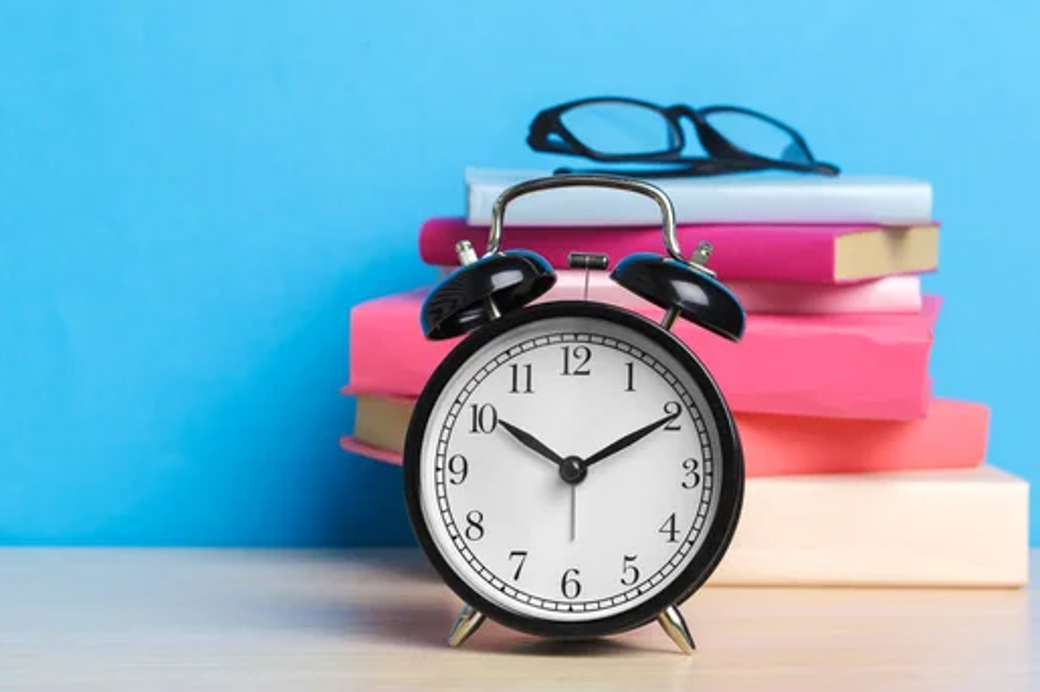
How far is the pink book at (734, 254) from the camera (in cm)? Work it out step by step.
Edges: (417, 248), (938, 254)
Actual size ~ 17.4 cm
Size in the image = sqrt((938 - 417)**2 + (254 - 248)**2) = 521 px
Focal length ~ 2890 px
Distance from the camera = focal length * actual size / size in the image = 2890 * 17.4 / 521 = 96.5 cm
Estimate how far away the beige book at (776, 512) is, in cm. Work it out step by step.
Edges: (339, 440), (984, 449)
Actual size ~ 21.4 cm
Size in the image = sqrt((984 - 339)**2 + (449 - 440)**2) = 645 px
Distance from the camera = focal length * actual size / size in the image = 2890 * 21.4 / 645 = 95.9 cm
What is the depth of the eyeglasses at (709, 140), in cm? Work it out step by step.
Edges: (528, 146), (837, 167)
Actual size ~ 10.9 cm
Size in the image = sqrt((837 - 528)**2 + (167 - 146)**2) = 310 px
Distance from the camera = focal length * actual size / size in the image = 2890 * 10.9 / 310 = 101.6 cm
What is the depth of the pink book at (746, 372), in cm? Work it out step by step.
Edges: (348, 350), (929, 358)
Actual size ~ 18.9 cm
Size in the image = sqrt((929 - 348)**2 + (358 - 350)**2) = 581 px
Distance from the camera = focal length * actual size / size in the image = 2890 * 18.9 / 581 = 94.0 cm
